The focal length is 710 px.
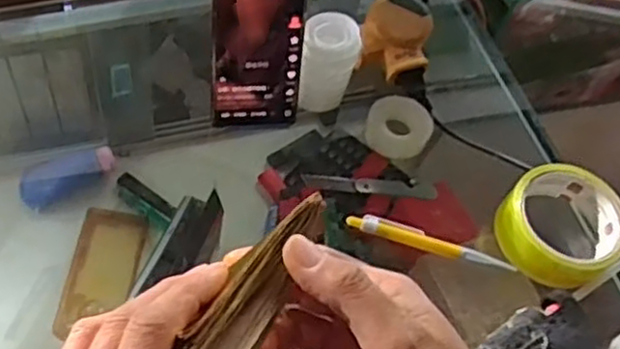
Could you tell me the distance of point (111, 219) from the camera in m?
0.783

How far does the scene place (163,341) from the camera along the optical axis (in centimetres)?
25.9

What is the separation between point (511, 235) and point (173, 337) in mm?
381

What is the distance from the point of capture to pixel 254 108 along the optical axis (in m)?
0.597

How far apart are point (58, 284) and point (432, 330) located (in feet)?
1.850

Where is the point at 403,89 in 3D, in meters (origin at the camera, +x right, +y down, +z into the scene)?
(0.081, -0.076, 0.657)

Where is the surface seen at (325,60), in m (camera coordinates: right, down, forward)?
(0.011, -0.092, 0.583)

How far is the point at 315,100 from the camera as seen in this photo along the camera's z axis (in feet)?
2.030

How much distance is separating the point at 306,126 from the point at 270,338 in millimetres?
601

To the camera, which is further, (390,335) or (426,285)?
(426,285)

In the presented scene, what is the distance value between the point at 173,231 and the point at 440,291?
266 millimetres

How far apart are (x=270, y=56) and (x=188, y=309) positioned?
0.335 m

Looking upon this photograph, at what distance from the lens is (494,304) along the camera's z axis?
0.657 meters

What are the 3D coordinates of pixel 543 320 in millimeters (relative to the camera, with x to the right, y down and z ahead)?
(168, 107, 544)

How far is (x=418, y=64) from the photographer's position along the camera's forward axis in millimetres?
645

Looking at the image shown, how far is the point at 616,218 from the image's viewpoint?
0.594 m

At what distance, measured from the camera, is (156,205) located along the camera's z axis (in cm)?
79.4

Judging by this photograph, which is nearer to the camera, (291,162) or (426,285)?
(426,285)

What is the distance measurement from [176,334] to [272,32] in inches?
13.42

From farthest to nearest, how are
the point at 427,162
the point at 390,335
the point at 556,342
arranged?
the point at 427,162
the point at 556,342
the point at 390,335

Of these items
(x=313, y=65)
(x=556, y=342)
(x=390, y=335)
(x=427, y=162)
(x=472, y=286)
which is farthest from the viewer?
(x=427, y=162)

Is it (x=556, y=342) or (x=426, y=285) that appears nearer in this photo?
(x=556, y=342)

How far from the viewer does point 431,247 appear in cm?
58.4
